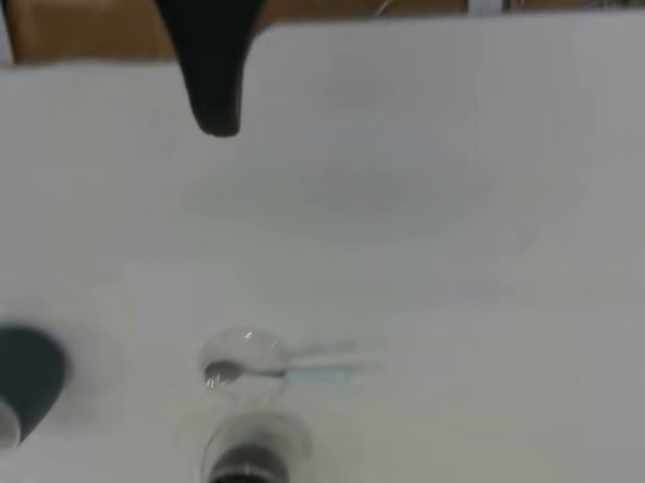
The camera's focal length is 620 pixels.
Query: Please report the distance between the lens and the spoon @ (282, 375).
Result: 58.7cm.
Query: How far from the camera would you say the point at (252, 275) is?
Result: 54.4cm.
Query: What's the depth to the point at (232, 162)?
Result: 50.0cm.
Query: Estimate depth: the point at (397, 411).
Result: 59.7cm.
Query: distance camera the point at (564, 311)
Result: 53.5cm.
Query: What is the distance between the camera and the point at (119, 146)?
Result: 50.1cm.
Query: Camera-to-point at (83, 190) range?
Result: 52.1cm.
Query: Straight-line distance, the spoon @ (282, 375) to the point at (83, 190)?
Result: 24.5cm.
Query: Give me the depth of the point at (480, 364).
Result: 56.6cm.
